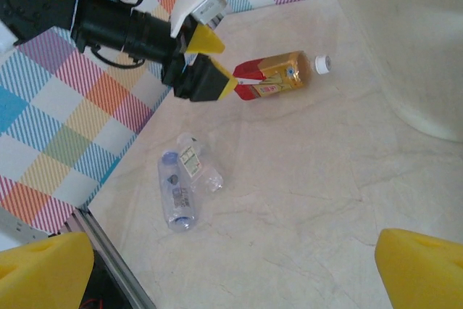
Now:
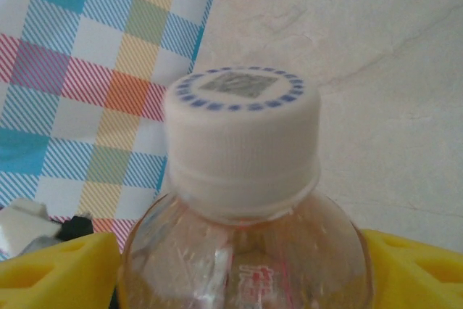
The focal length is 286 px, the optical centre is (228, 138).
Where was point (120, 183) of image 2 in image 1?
[70, 166]
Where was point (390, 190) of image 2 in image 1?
[281, 182]
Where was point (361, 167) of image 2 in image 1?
[269, 169]
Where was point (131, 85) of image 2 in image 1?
[113, 88]
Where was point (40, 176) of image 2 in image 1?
[3, 134]
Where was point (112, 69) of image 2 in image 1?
[103, 71]
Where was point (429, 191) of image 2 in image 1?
[300, 183]
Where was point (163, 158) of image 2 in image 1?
[116, 157]
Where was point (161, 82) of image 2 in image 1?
[137, 95]
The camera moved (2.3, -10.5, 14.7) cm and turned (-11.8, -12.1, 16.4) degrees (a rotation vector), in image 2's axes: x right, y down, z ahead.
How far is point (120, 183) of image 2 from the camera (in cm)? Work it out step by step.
In image 1: (70, 166)
Lens distortion: small
With the camera's turn undone = (70, 166) rotated by (11.8, 12.1, -16.4) degrees = (147, 139)
Shift in y = 139 - 183 = -44 px
Pixels from centre = 139 - 138 = 1 px
Depth = (focal length × move down - pixels from centre × move ahead) / shift = (286 × (-10.5) - 1 × 14.7) / (-44) = (-3003 - 14.7) / (-44) = -3017.7 / (-44) = 68.6 cm
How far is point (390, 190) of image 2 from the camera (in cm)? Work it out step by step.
In image 1: (281, 182)
Lens distortion: small
With the camera's turn undone = (281, 182) rotated by (11.8, 12.1, -16.4) degrees = (349, 97)
Shift in y = 97 - 190 = -93 px
Pixels from centre = 97 - 138 = -41 px
Depth = (focal length × move down - pixels from centre × move ahead) / shift = (286 × (-10.5) - (-41) × 14.7) / (-93) = (-3003 - (-602.7)) / (-93) = -2400.3 / (-93) = 25.8 cm
